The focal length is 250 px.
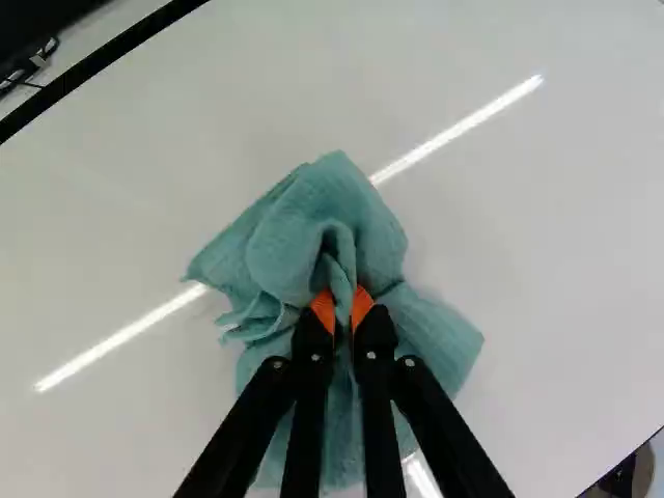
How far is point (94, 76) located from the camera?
11.23 inches

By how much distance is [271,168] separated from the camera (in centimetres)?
23.9

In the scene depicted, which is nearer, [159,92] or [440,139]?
[440,139]

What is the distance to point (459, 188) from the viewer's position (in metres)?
0.217

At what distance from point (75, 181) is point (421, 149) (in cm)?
36.0

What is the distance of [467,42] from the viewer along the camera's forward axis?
24.5cm

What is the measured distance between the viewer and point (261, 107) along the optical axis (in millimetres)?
253

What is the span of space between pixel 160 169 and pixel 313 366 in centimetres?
25.8

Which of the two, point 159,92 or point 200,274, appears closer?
point 200,274

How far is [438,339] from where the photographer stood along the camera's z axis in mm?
170

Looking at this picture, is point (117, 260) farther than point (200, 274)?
Yes

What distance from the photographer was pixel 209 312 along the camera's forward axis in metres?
0.218

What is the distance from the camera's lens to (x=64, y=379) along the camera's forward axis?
0.218 meters

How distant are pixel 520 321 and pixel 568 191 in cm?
12.0

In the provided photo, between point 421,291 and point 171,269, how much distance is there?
225 mm

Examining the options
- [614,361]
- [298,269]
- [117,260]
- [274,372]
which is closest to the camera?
[274,372]

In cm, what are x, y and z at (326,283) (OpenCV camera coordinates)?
(-0.9, 1.7, 16.1)

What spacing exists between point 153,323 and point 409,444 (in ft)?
0.749

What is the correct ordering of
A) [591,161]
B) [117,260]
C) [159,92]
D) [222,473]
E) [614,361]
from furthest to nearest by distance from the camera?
[159,92]
[117,260]
[591,161]
[614,361]
[222,473]

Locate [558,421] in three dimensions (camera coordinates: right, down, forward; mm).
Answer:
(160, 121, 177)

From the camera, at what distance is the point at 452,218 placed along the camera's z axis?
0.213 meters

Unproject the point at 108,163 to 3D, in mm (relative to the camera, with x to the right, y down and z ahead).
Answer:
(-246, -100, 258)

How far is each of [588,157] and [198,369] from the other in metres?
0.385
